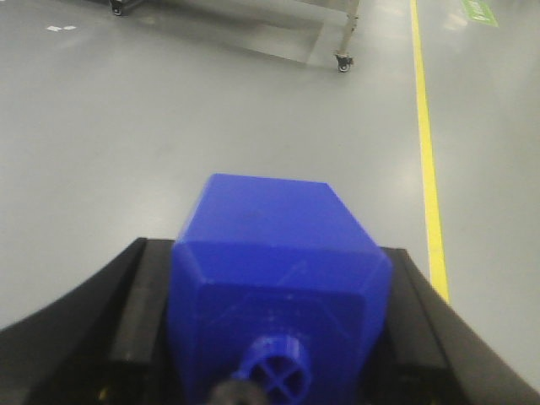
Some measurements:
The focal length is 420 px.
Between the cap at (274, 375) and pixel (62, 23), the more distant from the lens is pixel (62, 23).
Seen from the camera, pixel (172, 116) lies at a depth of 1.9 m.
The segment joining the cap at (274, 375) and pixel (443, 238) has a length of 1.6 m.
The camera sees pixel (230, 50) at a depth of 2.4 m.
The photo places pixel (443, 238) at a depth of 1.5 m.
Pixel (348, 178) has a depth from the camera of 1.7 m.
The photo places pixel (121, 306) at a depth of 0.1 m.
